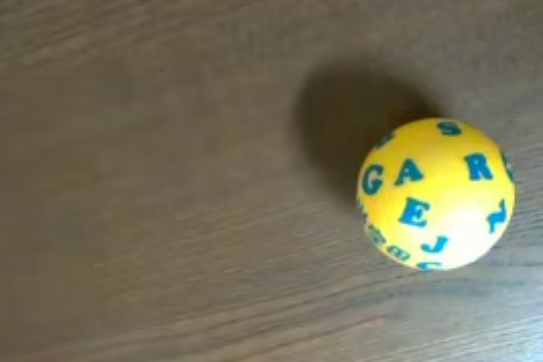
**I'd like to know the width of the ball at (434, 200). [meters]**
Looks like 0.062 m.

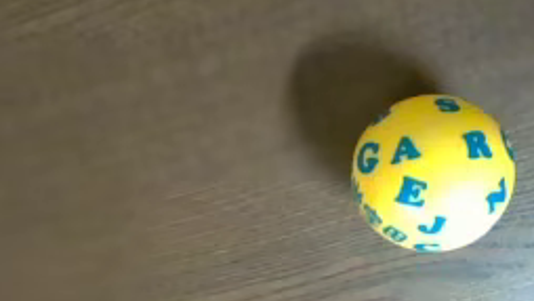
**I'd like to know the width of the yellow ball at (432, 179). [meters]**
Looks like 0.062 m.

